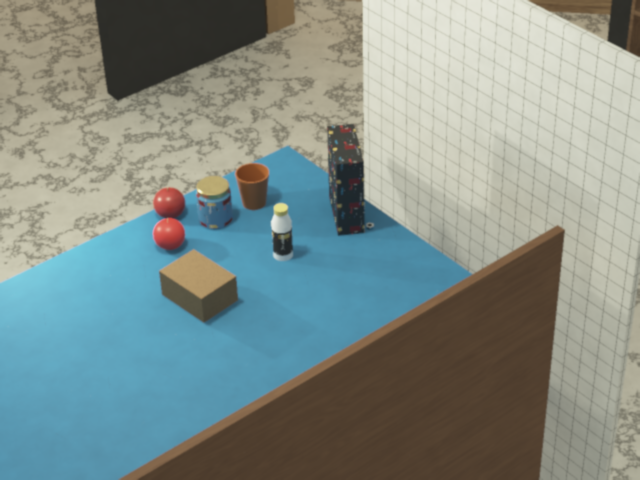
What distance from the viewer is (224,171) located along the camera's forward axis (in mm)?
5026

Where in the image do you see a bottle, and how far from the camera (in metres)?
(282, 233), 3.110 metres

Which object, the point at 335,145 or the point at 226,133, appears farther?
the point at 226,133

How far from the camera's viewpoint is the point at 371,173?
3745 mm

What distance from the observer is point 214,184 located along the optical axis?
10.564 feet

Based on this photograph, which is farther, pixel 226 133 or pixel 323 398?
pixel 226 133

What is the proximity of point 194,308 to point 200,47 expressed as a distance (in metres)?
2.70

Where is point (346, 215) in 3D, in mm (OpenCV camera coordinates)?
(59, -55, 3189)

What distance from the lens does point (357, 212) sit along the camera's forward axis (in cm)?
318.8

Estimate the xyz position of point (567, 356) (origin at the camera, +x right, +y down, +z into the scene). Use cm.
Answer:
(59.0, 27.8, 339.4)

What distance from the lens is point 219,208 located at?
3214 millimetres

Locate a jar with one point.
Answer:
(214,202)

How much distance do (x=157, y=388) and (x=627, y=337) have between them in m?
1.08

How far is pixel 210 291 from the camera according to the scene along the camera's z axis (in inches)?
117.23

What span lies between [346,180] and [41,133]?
7.846 ft

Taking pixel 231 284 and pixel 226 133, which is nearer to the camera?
pixel 231 284

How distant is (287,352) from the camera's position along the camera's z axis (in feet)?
9.60

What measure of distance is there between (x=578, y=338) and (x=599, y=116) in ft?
2.02

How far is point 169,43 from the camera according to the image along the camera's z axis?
213.62 inches
